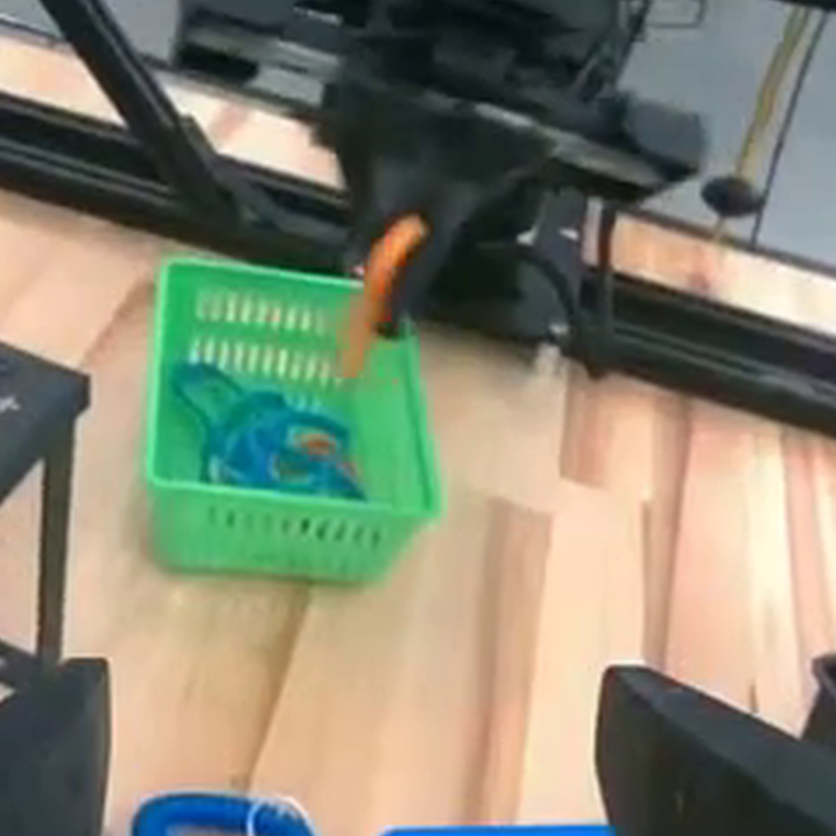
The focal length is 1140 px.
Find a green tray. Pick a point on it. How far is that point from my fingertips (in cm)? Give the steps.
Where the fingertips would meet: at (381, 704), depth: about 10.9 cm
Green tray: at (246, 316), depth: about 53.1 cm
Forward = object depth - fingertip depth = 53.1 - 10.9 = 42.2 cm
Right of the fingertips: about -2.2 cm
Down from the fingertips: about -10.9 cm
Straight-line distance = sqrt(forward^2 + right^2 + down^2) = sqrt(42.2^2 + (-2.2)^2 + (-10.9)^2) = 43.6 cm
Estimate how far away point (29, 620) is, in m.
0.423
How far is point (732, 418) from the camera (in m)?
0.602
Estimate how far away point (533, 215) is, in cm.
57.9
